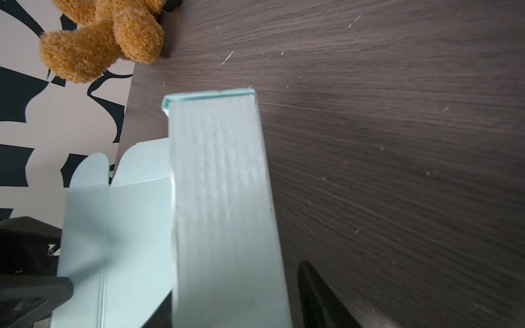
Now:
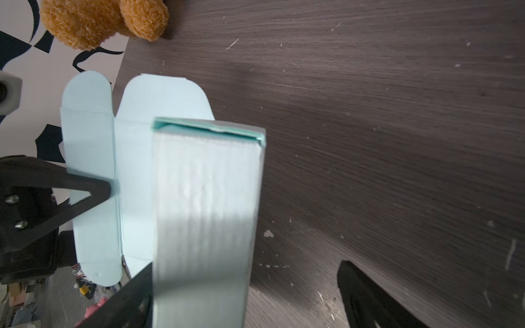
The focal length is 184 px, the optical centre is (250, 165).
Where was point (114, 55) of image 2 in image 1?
[124, 79]
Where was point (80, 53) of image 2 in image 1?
[91, 83]
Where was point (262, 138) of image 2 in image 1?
moved
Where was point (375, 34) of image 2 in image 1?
[417, 24]
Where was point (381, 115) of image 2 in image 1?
[438, 151]
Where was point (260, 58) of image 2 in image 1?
[259, 72]
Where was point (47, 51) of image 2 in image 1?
[63, 85]
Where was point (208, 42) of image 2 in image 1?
[203, 58]
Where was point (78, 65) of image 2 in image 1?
[92, 93]
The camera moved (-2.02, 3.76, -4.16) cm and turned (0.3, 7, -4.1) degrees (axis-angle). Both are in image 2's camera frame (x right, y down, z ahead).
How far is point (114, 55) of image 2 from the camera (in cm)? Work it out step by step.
In image 1: (124, 79)
Lens distortion: small, but non-square pixels can throw off triangulation
Depth ~ 54.9 cm
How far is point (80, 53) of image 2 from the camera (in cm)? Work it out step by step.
In image 1: (91, 83)
Lens distortion: small, but non-square pixels can throw off triangulation
Depth ~ 50.0 cm
